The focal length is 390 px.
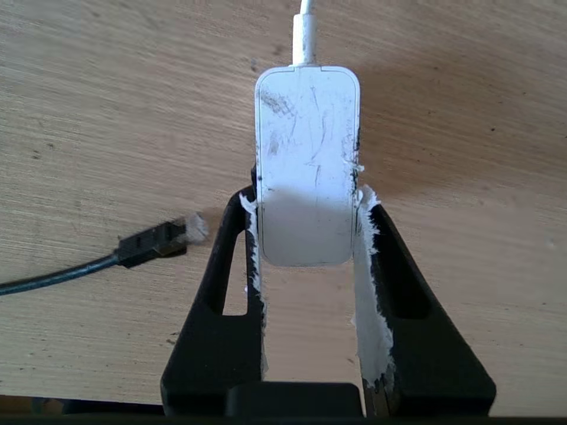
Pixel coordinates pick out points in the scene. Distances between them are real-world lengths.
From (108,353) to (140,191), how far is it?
0.351 feet

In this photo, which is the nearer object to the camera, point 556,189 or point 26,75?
point 26,75

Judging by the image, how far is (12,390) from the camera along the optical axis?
0.224m

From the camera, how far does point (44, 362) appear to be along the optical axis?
0.702ft

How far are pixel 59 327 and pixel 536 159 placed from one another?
0.269m

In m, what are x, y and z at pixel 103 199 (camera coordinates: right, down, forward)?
(-0.083, -0.006, 0.175)

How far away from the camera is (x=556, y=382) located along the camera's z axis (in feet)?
0.964

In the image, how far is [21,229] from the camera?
179mm

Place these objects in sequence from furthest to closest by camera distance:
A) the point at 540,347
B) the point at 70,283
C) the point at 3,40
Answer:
1. the point at 540,347
2. the point at 70,283
3. the point at 3,40

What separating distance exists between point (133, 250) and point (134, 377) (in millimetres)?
105

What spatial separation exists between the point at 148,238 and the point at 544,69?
0.645 feet

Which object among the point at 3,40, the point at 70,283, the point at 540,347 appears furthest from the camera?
the point at 540,347

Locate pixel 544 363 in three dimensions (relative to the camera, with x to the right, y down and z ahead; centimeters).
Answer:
(18.9, 11.0, 28.2)

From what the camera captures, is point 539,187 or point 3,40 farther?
point 539,187

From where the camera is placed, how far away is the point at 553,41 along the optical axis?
6.85 inches

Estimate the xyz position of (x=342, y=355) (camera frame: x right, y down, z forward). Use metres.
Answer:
(0.036, 0.089, 0.238)

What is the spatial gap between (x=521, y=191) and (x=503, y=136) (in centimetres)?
3.7

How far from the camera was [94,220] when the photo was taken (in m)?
0.180

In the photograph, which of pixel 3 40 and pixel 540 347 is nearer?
pixel 3 40

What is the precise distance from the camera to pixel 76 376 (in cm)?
22.3

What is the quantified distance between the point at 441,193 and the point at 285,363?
0.444 ft

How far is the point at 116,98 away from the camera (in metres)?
0.153

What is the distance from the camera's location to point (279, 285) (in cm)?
20.5
